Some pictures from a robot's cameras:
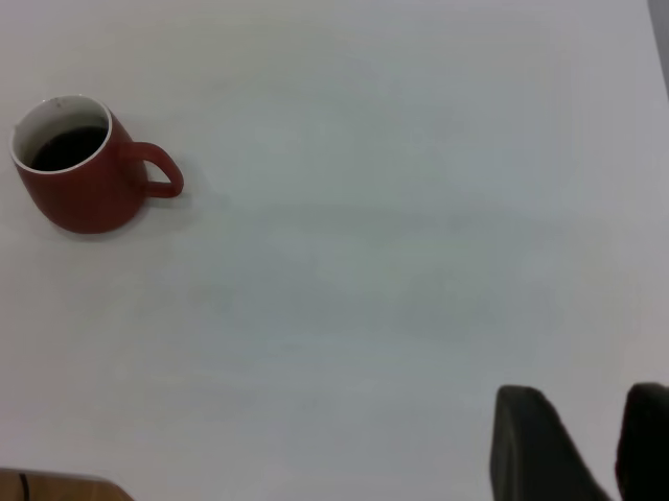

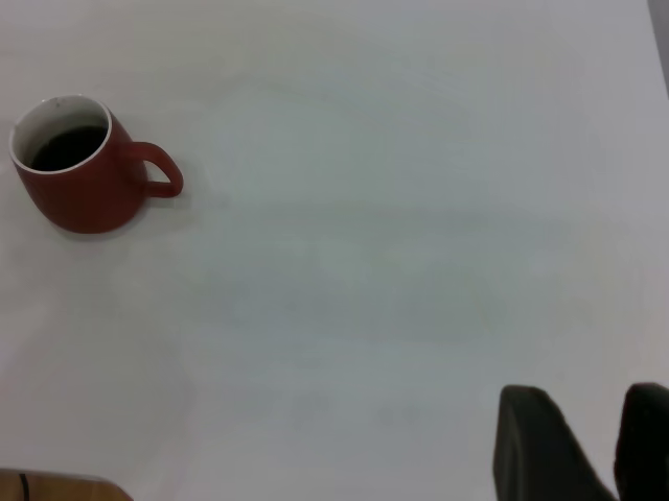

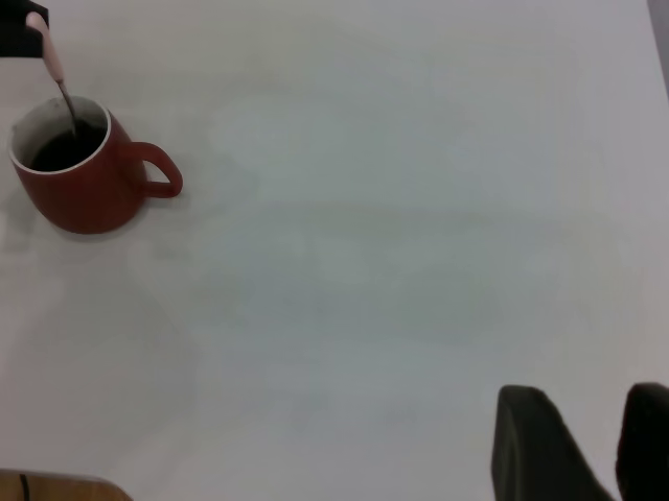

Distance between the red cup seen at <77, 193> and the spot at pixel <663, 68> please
Around 61.4 cm

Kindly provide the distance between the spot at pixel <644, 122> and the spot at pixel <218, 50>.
Around 44.4 cm

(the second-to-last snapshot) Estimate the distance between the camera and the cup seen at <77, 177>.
Around 50.4 cm

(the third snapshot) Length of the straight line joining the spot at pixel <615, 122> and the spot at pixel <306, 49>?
Around 32.6 cm

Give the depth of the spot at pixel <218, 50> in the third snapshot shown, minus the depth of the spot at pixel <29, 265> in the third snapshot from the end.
13.2 cm

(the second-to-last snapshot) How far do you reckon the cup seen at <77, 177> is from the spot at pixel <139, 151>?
Around 5.3 cm

